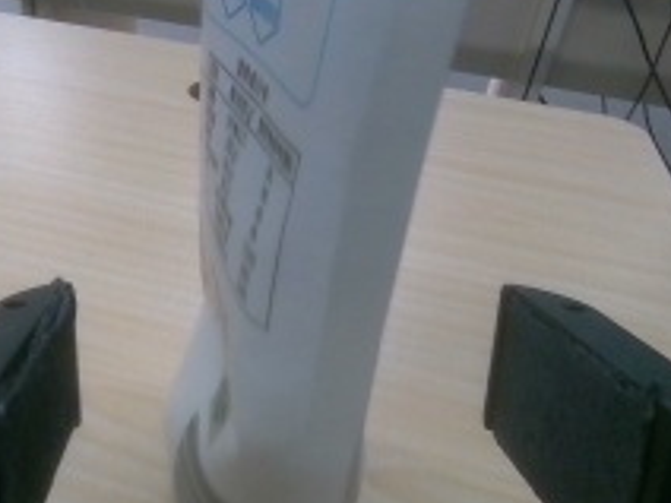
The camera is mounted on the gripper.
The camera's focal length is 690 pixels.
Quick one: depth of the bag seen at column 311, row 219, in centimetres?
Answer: 8.3 centimetres.
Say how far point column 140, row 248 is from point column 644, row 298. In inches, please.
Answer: 7.7 inches.
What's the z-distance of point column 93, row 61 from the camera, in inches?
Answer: 17.1 inches.
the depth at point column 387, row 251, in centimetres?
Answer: 8.3 centimetres.
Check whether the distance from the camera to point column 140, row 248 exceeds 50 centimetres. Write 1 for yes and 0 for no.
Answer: 0
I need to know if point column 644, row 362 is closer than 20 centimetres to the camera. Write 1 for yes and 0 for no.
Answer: 1
